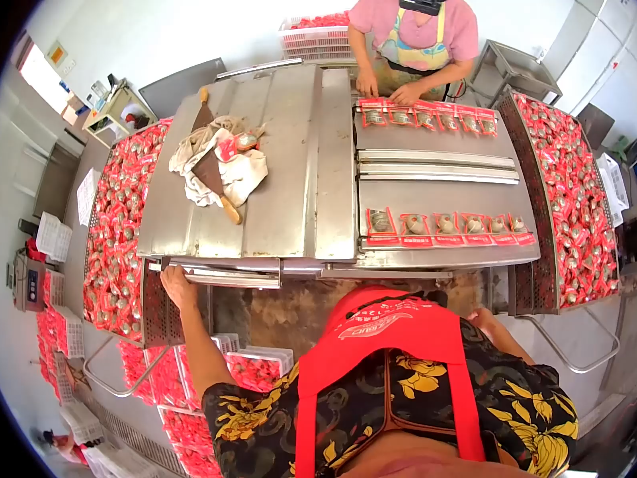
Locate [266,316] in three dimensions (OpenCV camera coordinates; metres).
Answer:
(-0.346, 0.506, 1.530)

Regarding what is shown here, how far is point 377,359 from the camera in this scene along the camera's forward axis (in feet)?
0.863

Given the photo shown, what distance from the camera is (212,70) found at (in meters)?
1.713

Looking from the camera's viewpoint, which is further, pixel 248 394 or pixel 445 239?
pixel 445 239

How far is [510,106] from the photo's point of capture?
97.5cm

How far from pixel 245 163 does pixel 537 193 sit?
4.141ft

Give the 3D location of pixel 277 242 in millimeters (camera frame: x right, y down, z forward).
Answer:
(-94, 9, 564)

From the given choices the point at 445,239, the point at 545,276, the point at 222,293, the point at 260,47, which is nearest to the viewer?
the point at 445,239

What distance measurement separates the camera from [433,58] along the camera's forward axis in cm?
66.4

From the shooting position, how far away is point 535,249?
2.144 ft

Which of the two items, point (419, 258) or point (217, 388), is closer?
point (217, 388)

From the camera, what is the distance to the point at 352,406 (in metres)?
0.209

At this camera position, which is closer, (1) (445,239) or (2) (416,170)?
(1) (445,239)

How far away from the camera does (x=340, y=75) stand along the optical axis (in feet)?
2.426

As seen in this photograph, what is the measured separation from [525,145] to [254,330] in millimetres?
1988

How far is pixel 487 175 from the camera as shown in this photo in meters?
0.746

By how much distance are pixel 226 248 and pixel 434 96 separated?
1088 millimetres

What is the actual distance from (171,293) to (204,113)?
61.0 cm

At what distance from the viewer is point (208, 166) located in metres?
0.613

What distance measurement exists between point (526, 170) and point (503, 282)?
116.3 centimetres

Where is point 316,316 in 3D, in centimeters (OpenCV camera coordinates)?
(-1.5, 46.2, 142.2)

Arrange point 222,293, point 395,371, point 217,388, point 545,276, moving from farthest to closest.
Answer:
point 222,293
point 545,276
point 217,388
point 395,371

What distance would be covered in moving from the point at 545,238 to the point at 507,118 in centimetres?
81.3
